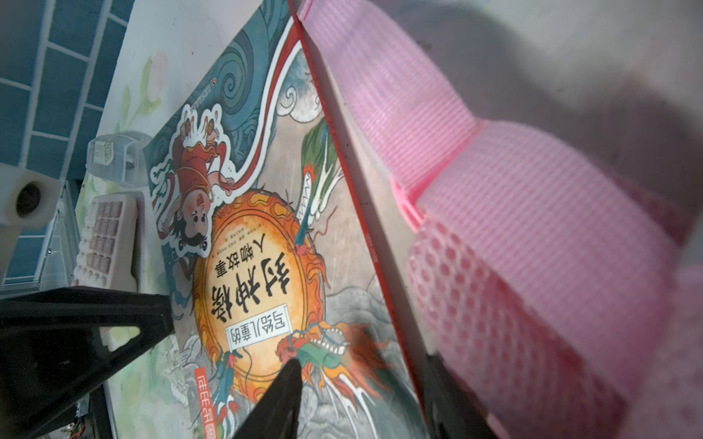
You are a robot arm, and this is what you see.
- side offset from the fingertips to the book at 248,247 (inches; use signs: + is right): -2.5
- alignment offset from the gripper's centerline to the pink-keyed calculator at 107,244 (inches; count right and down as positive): -9.4, 1.2
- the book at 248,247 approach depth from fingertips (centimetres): 6.8
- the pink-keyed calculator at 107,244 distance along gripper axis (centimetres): 14.8
